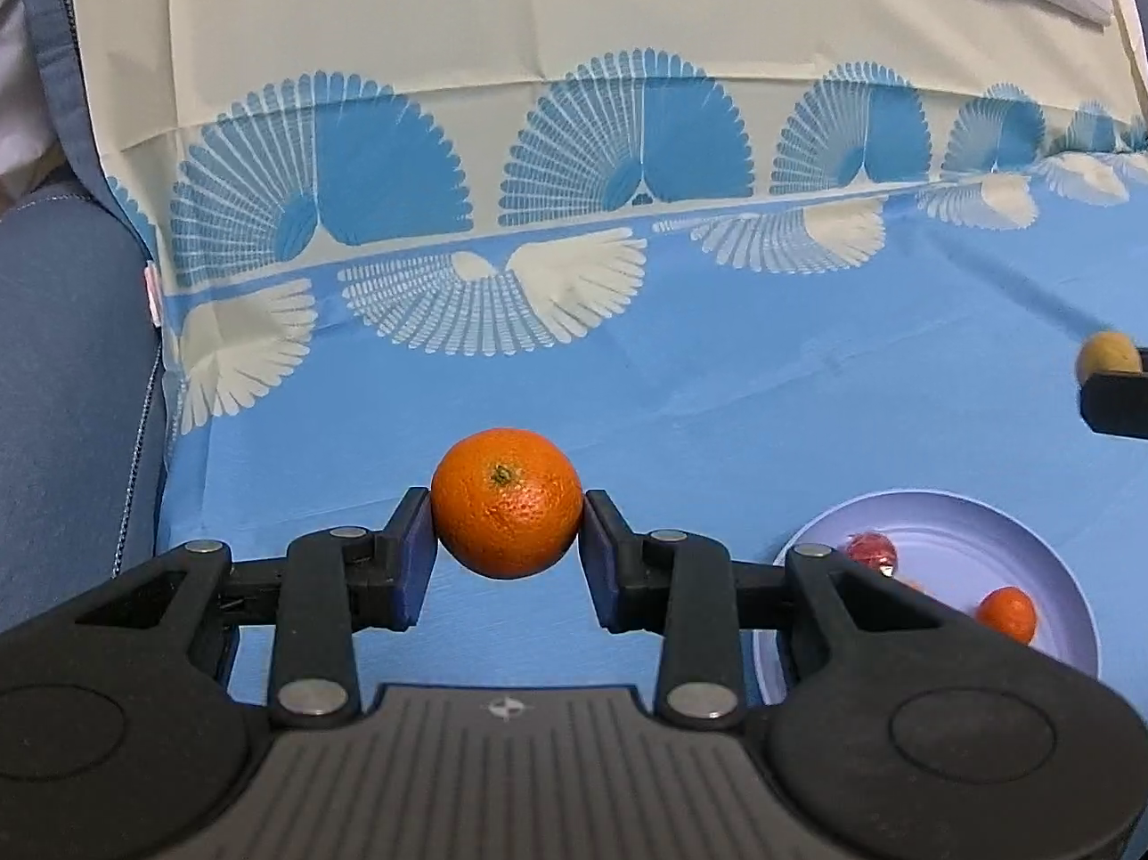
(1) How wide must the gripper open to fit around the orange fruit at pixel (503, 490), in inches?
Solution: 1.3 inches
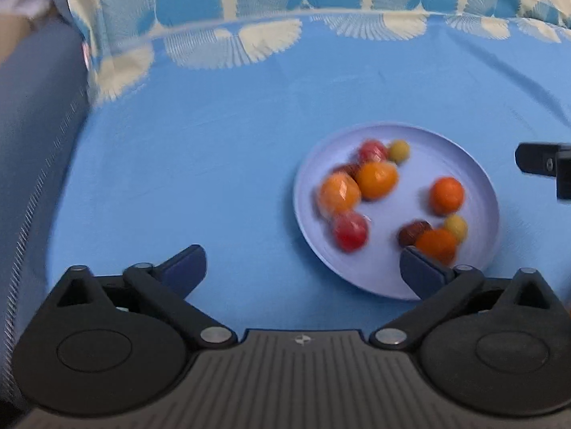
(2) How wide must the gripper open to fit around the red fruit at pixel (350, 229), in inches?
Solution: 1.2 inches
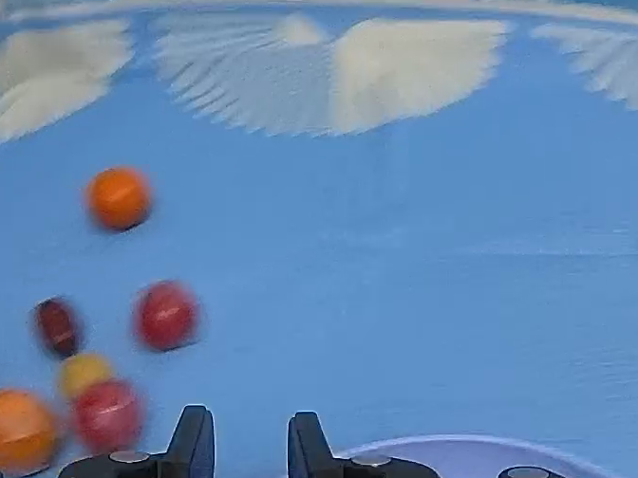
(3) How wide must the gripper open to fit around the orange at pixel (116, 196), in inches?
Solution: 1.4 inches
